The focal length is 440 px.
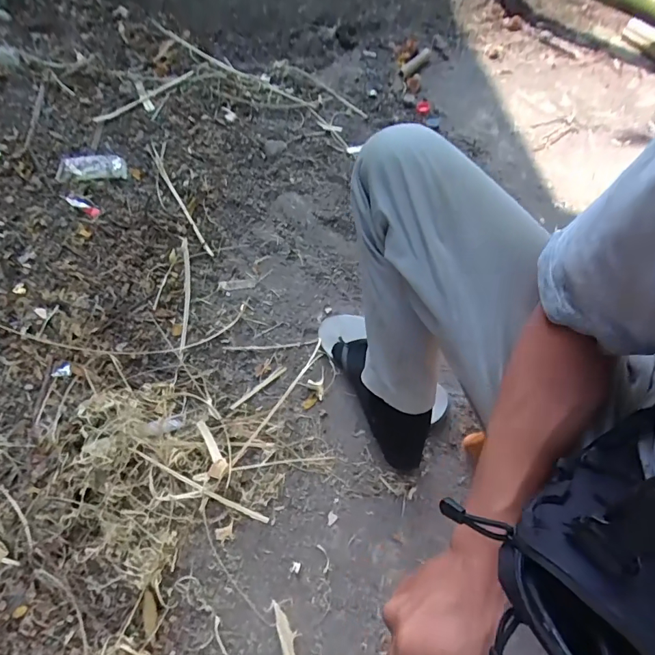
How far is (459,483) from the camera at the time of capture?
0.69 m

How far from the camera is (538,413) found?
367 millimetres

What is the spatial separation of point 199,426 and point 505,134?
3.120 ft

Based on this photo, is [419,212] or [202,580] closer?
[419,212]

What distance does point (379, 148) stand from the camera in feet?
1.49

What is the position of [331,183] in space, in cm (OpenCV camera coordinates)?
(1.0, -31.8, 96.7)

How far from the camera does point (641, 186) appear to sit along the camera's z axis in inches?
9.68

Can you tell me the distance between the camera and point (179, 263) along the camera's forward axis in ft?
2.83

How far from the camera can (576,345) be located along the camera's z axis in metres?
0.36

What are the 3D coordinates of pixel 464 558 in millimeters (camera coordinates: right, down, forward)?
(112, 188, 358)

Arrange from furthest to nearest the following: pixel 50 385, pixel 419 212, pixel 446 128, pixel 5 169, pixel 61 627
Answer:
pixel 446 128
pixel 5 169
pixel 50 385
pixel 61 627
pixel 419 212

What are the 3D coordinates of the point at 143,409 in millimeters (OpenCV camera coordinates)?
(-294, 131, 703)

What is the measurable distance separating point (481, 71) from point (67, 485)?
130.9 centimetres

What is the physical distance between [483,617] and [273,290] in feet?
2.09

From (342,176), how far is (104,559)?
81.9 cm

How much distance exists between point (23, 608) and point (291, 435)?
0.41 metres

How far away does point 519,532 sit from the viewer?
0.889 ft

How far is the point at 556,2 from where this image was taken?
1.43 metres

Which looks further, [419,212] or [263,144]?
[263,144]

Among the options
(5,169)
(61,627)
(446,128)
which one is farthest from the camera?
(446,128)

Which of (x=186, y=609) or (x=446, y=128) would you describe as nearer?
(x=186, y=609)

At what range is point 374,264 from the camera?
0.51 meters

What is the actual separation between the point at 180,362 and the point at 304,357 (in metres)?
0.21
